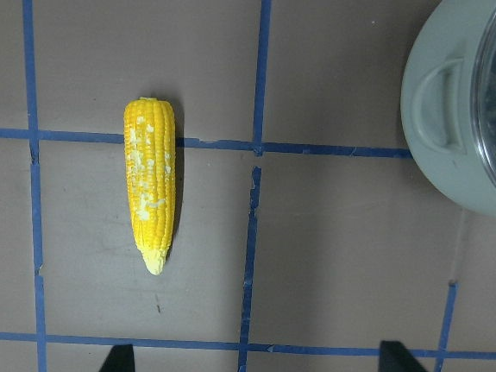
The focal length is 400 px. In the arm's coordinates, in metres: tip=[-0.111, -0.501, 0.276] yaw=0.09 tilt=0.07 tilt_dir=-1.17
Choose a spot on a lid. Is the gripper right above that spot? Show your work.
Lid: pixel (483, 88)
Going straight down, the gripper lands at: (229, 214)
Gap right in the picture ≈ 0.185 m
Gap up in the picture ≈ 0.116 m
Picture right, in the arm's axes = (cos(yaw), sin(yaw)) = (cos(0.09), sin(0.09)) = (0.996, 0.090)
Picture up, in the arm's axes = (-sin(yaw), cos(yaw)) = (-0.090, 0.996)
Move = gap right × picture right + gap up × picture up = 0.185 × (0.996, 0.090) + 0.116 × (-0.090, 0.996) = (0.174, 0.132) m
Goal = tip + move = (-0.111, -0.501) + (0.174, 0.132) = (0.063, -0.369) m
Length of the move = √(0.174² + 0.132²) = 0.218 m
Lined up (within 0.02 m)? 0.218 ≥ 0.02, so no
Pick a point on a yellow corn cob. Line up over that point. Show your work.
Yellow corn cob: pixel (149, 142)
Going straight down, the gripper lands at: (229, 214)
Gap right in the picture ≈ -0.076 m
Gap up in the picture ≈ 0.082 m
Picture right, in the arm's axes = (cos(yaw), sin(yaw)) = (cos(0.09), sin(0.09)) = (0.996, 0.090)
Picture up, in the arm's axes = (-sin(yaw), cos(yaw)) = (-0.090, 0.996)
Move = gap right × picture right + gap up × picture up = -0.076 × (0.996, 0.090) + 0.082 × (-0.090, 0.996) = (-0.083, 0.075) m
Goal = tip + move = (-0.111, -0.501) + (-0.083, 0.075) = (-0.194, -0.426) m
Length of the move = √((-0.083)² + 0.075²) = 0.112 m
Lined up before the move (within 0.02 m)? 0.112 ≥ 0.02, so no
